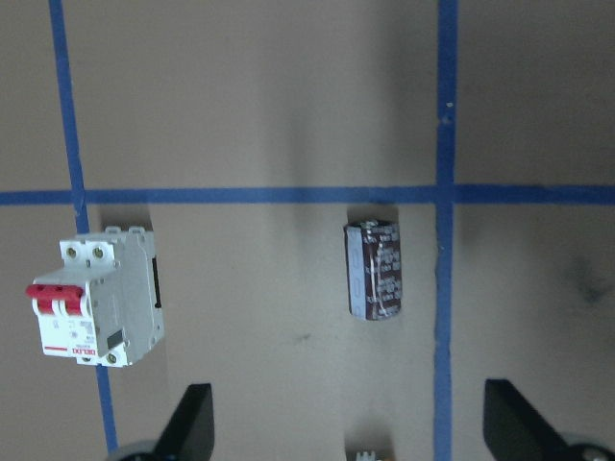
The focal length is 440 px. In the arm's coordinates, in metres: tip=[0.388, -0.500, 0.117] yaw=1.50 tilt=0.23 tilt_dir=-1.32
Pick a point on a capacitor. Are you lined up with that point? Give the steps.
Capacitor: pixel (373, 270)
Going straight down, the gripper lands at: (367, 307)
Offset right in the picture ≈ 0.002 m
Offset up in the picture ≈ 0.022 m
Picture right, in the arm's axes = (cos(yaw), sin(yaw)) = (cos(1.50), sin(1.50)) = (0.071, 0.997)
Picture up, in the arm's axes = (-sin(yaw), cos(yaw)) = (-0.997, 0.071)
Move = offset right · picture right + offset up · picture up = 0.002 · (0.071, 0.997) + 0.022 · (-0.997, 0.071) = (-0.022, 0.004) m
New position = tip + move = (0.388, -0.500) + (-0.022, 0.004) = (0.366, -0.496) m
Length of the move = √((-0.022)² + 0.004²) = 0.022 m
Lined up (within 0.02 m)? 0.022 ≥ 0.02, so no
